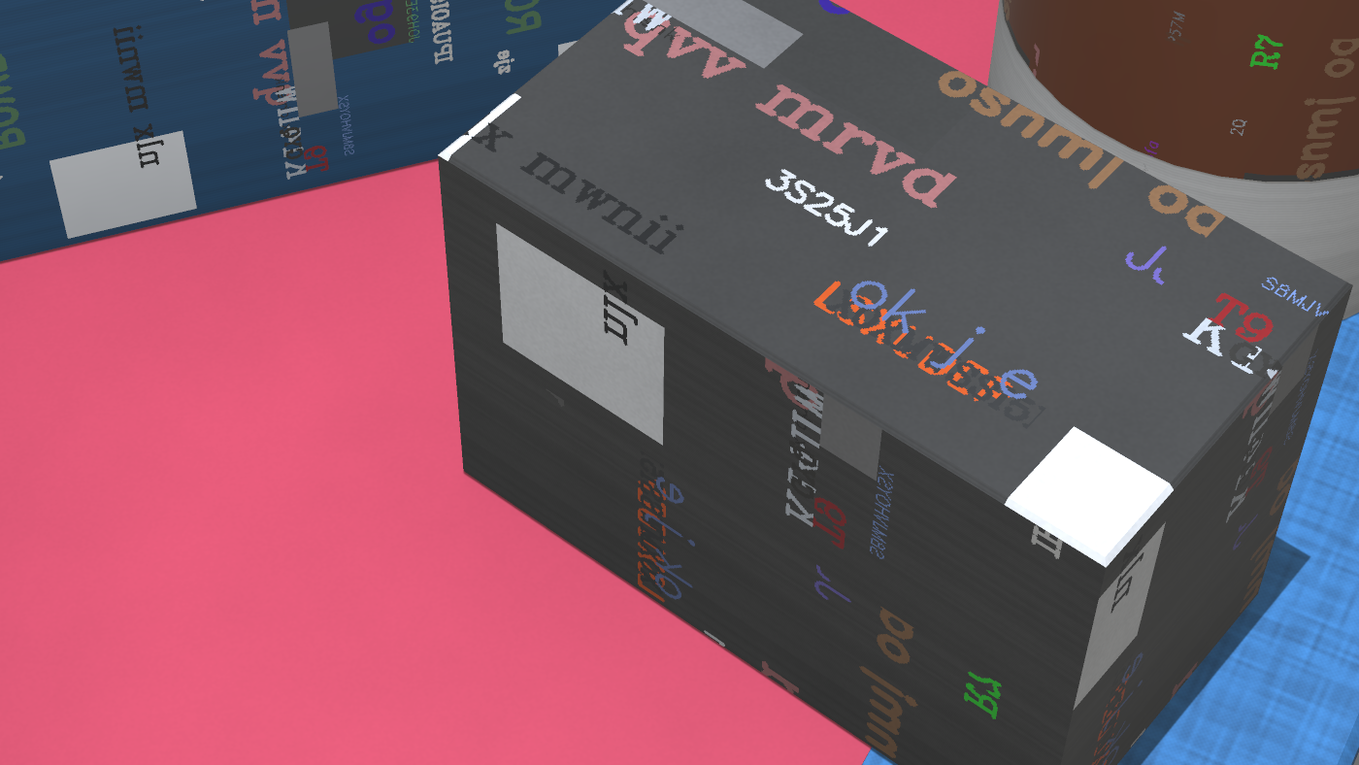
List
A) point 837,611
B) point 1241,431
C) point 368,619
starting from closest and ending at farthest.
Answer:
1. point 1241,431
2. point 837,611
3. point 368,619

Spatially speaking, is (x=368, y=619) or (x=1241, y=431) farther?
(x=368, y=619)

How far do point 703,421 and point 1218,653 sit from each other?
0.334 ft

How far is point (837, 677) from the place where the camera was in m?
0.419

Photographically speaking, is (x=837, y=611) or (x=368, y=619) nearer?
(x=837, y=611)

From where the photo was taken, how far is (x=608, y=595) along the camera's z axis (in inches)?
17.51

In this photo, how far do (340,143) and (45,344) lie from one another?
65 millimetres

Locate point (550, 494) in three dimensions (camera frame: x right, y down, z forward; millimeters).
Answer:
(-21, 19, 444)

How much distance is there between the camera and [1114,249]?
38.9 cm

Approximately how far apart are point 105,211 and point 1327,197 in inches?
8.54

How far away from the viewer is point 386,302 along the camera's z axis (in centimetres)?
48.5

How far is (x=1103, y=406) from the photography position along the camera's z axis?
1.215ft

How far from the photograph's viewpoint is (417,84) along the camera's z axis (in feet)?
1.612

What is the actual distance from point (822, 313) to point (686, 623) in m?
0.081

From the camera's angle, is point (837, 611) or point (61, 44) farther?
point (61, 44)

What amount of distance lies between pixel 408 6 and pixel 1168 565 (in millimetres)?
177

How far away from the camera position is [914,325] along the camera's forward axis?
379mm

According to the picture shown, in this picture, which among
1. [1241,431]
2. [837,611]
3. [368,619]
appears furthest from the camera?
[368,619]

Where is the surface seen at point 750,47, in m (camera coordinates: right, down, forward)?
(0.011, -0.052, 0.415)

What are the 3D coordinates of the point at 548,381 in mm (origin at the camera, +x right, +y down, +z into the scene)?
(-20, 0, 421)

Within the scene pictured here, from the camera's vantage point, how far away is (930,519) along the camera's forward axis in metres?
0.374

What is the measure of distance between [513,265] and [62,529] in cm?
10.0

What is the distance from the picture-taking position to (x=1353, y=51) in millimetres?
429
